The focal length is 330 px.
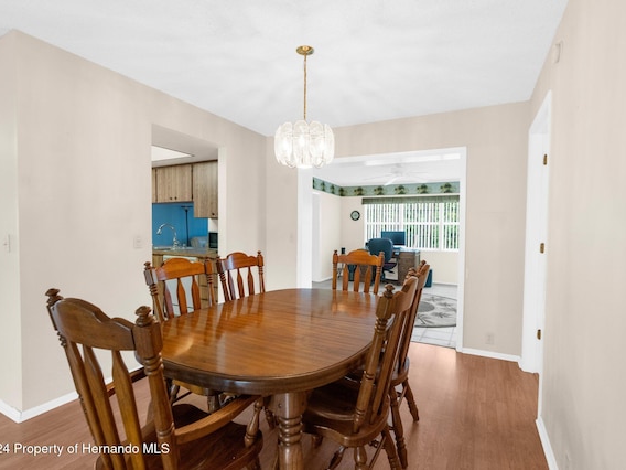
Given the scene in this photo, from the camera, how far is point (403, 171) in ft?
20.3

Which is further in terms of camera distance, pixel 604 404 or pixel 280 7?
pixel 280 7

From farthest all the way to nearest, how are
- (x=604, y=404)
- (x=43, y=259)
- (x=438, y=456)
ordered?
1. (x=43, y=259)
2. (x=438, y=456)
3. (x=604, y=404)

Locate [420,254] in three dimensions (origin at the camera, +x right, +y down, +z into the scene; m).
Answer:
(2.45, 0.44, 7.43)

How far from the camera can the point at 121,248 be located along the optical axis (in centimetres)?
274

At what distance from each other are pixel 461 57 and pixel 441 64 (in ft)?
0.47

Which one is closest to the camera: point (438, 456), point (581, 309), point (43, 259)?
point (581, 309)

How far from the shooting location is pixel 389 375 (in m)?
1.29

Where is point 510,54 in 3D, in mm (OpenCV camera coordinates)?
(1383, -1258, 2261)

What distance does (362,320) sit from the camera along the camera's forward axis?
1.74 metres

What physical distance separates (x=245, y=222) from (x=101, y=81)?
1.97m

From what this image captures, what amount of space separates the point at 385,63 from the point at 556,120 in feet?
3.92

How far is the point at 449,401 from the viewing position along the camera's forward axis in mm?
2356

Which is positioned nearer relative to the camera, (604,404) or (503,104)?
(604,404)

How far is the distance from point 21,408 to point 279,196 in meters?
3.06

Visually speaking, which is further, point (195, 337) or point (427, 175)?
point (427, 175)

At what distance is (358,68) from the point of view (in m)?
2.52

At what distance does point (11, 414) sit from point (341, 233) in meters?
7.08

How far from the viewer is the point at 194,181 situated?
4.76m

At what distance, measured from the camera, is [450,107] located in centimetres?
325

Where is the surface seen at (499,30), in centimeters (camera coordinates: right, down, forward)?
(115, -126, 200)

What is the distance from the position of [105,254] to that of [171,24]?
172cm

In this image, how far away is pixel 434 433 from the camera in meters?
1.98
